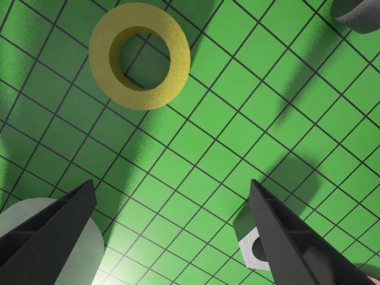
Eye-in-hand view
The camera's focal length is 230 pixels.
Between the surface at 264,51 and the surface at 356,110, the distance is 0.073 m.
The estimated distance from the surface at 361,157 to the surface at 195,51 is 0.134 m.
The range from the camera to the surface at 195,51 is 0.134 m.
